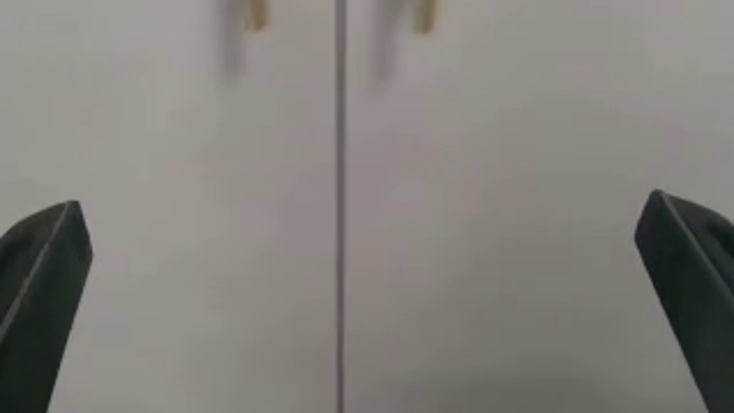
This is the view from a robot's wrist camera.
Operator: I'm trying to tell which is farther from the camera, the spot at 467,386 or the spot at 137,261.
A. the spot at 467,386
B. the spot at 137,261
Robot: A. the spot at 467,386
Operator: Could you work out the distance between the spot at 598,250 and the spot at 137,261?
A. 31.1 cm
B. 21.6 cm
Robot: A. 31.1 cm
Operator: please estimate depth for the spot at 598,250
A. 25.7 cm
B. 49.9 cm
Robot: B. 49.9 cm
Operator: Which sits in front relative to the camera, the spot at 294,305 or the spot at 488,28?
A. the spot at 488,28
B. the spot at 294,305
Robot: A. the spot at 488,28
